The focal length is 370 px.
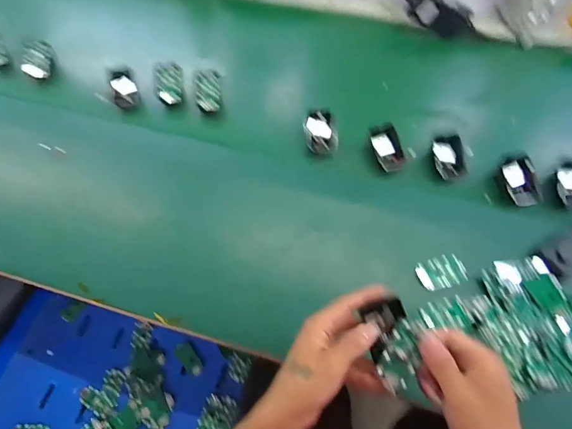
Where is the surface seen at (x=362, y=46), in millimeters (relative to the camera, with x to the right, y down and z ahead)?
(169, -381, 863)

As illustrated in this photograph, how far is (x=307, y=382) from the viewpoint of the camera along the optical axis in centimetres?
33.0

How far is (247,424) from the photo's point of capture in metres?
0.33

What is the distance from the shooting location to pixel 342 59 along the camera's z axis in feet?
2.90

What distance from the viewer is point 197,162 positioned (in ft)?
2.29

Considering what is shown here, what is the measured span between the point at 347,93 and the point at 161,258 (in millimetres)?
600

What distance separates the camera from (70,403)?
2.053 feet

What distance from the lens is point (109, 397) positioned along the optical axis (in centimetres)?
62.2

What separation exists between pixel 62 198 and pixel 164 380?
1.209 feet

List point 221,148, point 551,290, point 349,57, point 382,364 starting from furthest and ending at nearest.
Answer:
point 349,57, point 221,148, point 551,290, point 382,364

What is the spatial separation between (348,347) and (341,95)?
73.0cm

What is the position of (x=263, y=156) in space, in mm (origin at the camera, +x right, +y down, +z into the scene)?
(-45, -111, 705)

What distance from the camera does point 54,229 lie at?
21.97 inches

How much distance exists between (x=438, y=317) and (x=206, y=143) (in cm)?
49.0

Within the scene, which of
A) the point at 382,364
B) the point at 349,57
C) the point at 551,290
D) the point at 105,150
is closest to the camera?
the point at 382,364

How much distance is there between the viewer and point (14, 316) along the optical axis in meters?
0.62

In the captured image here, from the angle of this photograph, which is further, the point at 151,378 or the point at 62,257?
the point at 151,378

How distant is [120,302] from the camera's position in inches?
24.45

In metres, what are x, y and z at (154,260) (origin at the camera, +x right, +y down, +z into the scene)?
(-0.251, 0.087, 0.669)

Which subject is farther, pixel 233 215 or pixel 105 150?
pixel 233 215

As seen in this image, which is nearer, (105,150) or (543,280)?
(543,280)

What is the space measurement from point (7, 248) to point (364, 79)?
81.0cm

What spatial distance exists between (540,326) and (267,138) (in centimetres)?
50.4
